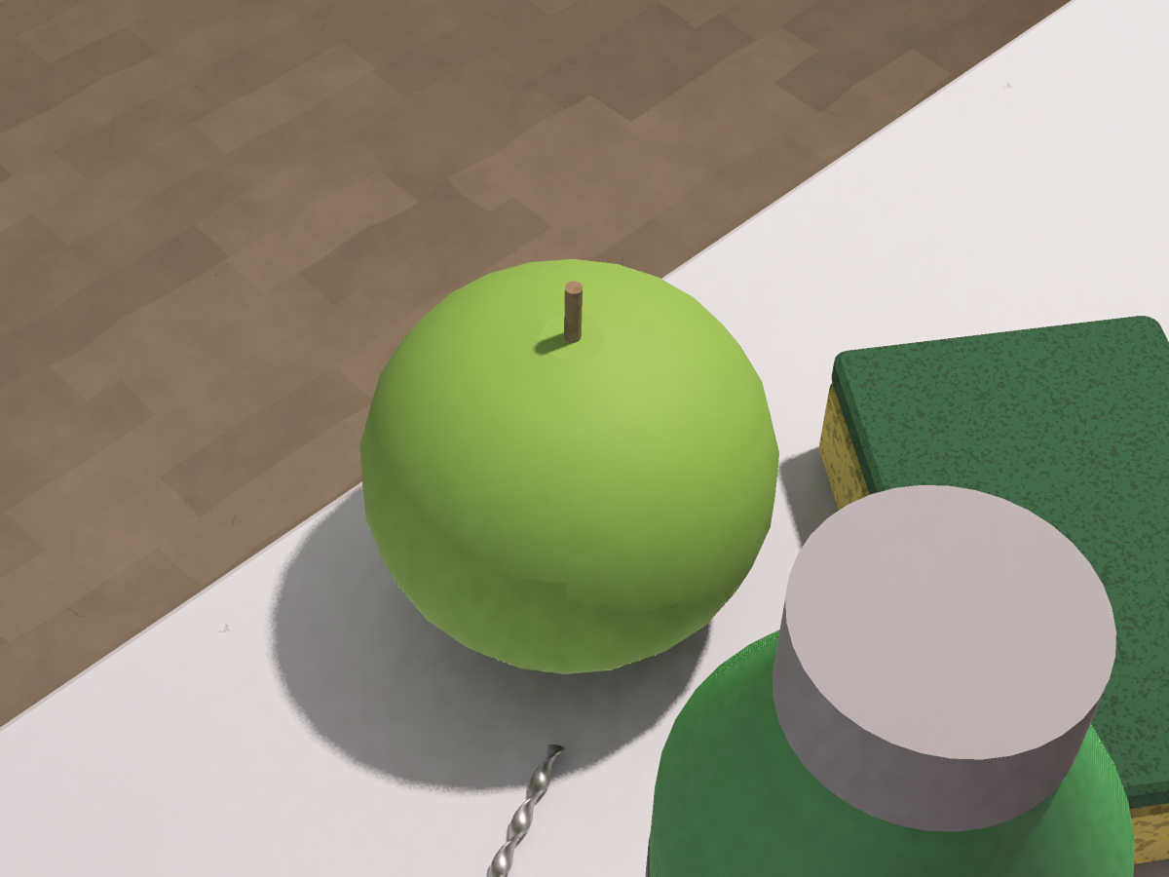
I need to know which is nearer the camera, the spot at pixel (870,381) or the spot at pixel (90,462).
the spot at pixel (870,381)
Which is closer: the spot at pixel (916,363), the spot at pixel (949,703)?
the spot at pixel (949,703)
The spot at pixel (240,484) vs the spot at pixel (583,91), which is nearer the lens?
the spot at pixel (240,484)
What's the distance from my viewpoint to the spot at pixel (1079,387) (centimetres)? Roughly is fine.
33 cm
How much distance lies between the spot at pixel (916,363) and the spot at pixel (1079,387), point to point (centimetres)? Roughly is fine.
3 cm
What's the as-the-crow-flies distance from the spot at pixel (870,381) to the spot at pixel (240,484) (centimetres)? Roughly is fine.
121 cm
